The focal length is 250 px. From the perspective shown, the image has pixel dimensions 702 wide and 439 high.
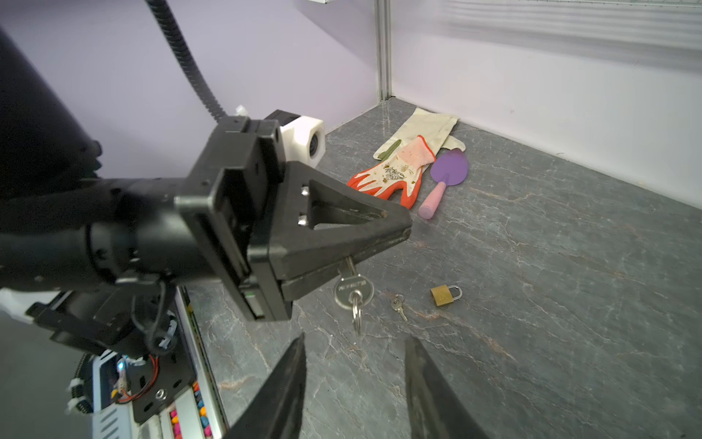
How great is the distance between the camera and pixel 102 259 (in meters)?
0.109

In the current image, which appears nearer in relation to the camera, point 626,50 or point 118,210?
point 118,210

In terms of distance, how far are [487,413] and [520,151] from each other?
483 millimetres

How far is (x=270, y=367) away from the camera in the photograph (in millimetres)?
325

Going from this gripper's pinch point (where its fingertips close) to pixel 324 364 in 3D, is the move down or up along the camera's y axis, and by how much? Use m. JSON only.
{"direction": "down", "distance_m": 0.135}

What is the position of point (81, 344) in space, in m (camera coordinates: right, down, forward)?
(-0.281, 0.128, 0.252)

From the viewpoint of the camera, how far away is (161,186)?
0.127 metres

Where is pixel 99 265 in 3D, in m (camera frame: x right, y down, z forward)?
(-0.114, 0.022, 0.110)

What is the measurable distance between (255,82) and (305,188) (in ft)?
1.790

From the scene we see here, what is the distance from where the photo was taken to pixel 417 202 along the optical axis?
481 millimetres

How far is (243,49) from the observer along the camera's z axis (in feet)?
1.728

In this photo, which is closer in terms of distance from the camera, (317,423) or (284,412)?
(284,412)

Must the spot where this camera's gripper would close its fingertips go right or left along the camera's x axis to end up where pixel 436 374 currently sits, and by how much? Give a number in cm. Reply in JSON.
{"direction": "right", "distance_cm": 2.5}

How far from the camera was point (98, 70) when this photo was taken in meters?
0.413

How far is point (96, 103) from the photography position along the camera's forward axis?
0.428 m

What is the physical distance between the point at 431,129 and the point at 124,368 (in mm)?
701

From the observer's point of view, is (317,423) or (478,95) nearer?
(317,423)

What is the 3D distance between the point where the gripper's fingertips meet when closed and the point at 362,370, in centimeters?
25.4

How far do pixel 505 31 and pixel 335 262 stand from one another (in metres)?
0.625

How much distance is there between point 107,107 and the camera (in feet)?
1.437

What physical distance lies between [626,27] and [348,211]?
22.25 inches

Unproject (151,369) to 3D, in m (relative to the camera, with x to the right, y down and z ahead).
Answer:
(-0.274, 0.200, 0.331)

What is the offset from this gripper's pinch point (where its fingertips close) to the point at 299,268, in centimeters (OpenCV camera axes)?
(-2.5, -2.5, 2.2)

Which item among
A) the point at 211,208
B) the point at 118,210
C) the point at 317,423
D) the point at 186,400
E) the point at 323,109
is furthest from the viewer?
the point at 323,109

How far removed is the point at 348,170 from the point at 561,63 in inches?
17.96

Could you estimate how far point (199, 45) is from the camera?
47.8 centimetres

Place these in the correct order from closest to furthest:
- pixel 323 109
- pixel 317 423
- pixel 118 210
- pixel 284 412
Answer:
pixel 284 412, pixel 118 210, pixel 317 423, pixel 323 109
